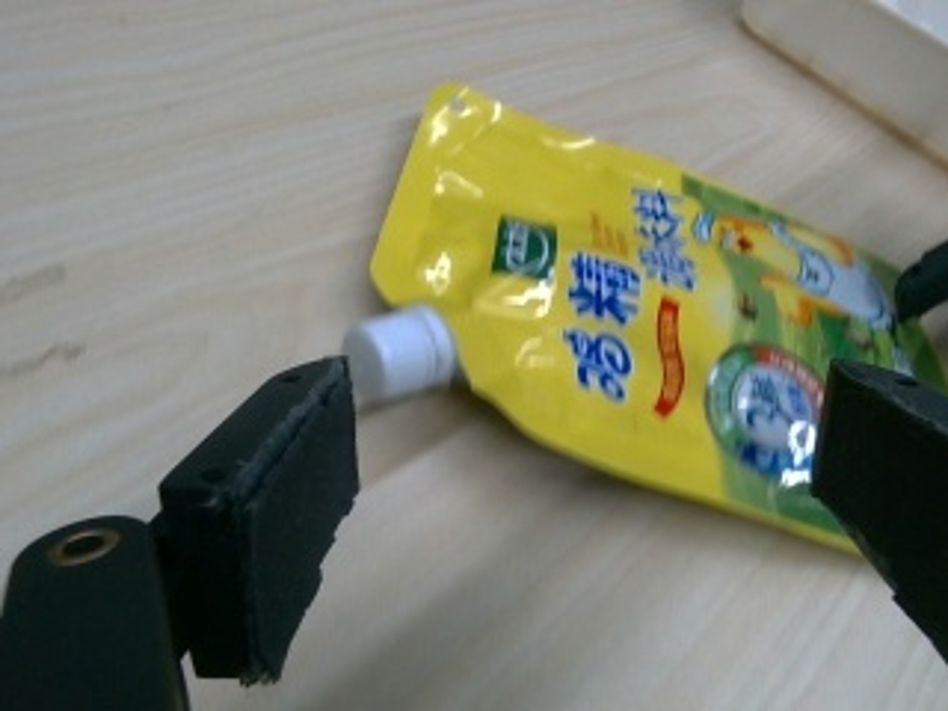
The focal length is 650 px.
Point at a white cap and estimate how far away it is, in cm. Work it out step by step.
Position in the image: (398, 354)
Opposite edges: (388, 312), (411, 392)
Span in the image = sqrt((411 - 388)^2 + (392 - 312)^2) = 83 px
Real span: about 2.1 cm
Depth = focal length * real span / span in the image = 650 * 2.1 / 83 = 16.4 cm
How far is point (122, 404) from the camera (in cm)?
16.2
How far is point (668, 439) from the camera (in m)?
0.178
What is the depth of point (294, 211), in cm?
21.3
